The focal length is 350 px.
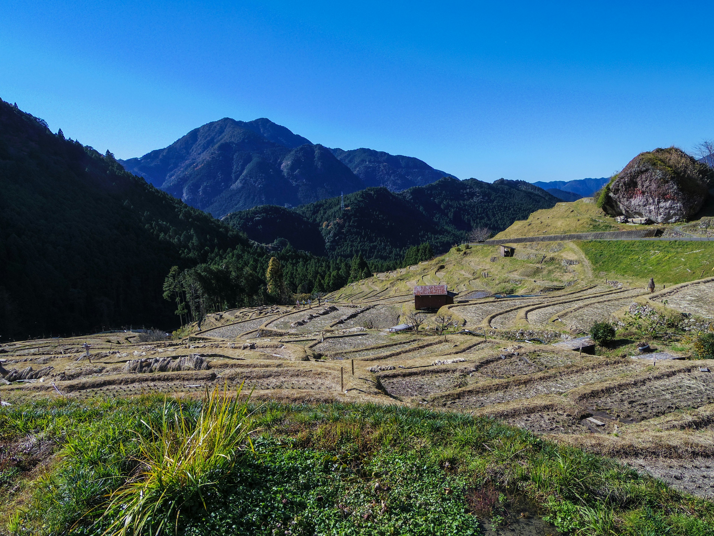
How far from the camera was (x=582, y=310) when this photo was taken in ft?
109

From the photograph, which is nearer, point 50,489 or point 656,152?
point 50,489

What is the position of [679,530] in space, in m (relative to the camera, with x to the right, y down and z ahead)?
(5.21, 4.23, 5.66)

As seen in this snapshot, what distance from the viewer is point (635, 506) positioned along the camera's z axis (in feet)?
21.0

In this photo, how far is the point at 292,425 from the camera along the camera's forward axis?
8.56 metres

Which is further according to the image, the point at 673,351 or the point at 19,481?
the point at 673,351

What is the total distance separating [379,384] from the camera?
1730cm

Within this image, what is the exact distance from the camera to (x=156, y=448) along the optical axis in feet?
19.1

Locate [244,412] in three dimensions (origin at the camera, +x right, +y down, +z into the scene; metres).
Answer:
(-2.34, 3.01, 7.30)

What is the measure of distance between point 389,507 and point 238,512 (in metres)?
2.51

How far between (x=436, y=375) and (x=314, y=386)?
730 cm

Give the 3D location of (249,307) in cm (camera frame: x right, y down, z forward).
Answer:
(-2167, 793, 7094)

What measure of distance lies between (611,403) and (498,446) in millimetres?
10867

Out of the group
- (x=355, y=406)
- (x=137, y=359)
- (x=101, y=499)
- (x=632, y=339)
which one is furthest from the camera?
(x=632, y=339)

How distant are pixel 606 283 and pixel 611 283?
0.51m

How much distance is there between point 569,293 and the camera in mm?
45406

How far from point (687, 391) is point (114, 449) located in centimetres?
2198

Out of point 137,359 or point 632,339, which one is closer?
point 137,359

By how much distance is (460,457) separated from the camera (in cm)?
751

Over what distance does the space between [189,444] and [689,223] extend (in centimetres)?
7272

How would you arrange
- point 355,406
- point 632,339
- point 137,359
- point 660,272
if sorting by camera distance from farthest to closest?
point 660,272 → point 632,339 → point 137,359 → point 355,406

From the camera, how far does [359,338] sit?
107ft

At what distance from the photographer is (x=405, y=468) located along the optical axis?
701 centimetres
